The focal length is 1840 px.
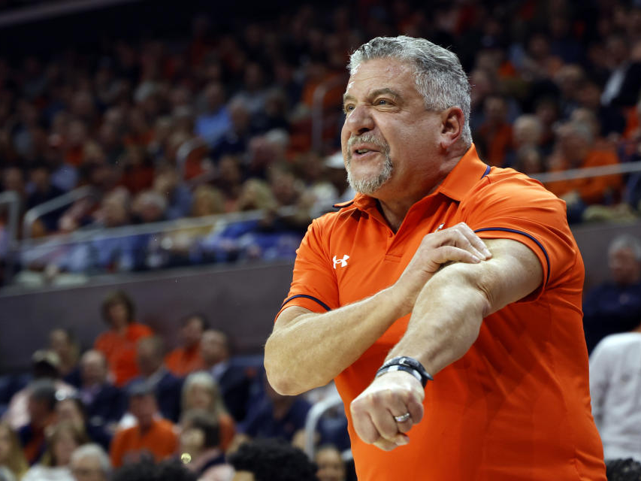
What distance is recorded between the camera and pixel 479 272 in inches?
144

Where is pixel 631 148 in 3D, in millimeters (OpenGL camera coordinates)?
(2481, 734, -14689)

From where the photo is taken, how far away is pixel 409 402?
317 cm

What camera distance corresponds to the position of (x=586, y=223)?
573 inches

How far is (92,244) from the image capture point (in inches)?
750

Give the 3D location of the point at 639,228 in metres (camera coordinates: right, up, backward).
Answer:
(2.45, 0.10, -14.17)

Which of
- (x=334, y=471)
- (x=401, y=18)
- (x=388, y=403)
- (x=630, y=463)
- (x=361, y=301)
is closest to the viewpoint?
(x=388, y=403)

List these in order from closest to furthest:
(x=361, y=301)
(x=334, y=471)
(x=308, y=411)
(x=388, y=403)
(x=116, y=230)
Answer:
(x=388, y=403), (x=361, y=301), (x=334, y=471), (x=308, y=411), (x=116, y=230)

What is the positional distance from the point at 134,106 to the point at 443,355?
929 inches

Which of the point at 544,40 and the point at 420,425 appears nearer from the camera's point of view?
the point at 420,425

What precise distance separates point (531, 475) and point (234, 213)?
13.9 metres

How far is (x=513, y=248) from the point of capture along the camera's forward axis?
3.87 metres

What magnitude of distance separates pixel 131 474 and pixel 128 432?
525cm

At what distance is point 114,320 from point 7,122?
1141cm

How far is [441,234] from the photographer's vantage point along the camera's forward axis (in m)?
3.90

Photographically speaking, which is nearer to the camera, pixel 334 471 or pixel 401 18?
pixel 334 471

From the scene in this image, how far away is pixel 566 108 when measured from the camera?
1753cm

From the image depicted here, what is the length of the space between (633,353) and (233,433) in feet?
11.0

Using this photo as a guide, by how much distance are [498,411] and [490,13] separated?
19123 millimetres

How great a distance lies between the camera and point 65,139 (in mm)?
26022

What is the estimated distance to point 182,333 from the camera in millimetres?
16445

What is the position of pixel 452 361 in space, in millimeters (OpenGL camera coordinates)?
(252, -232, -3528)

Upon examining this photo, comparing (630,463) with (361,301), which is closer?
(361,301)
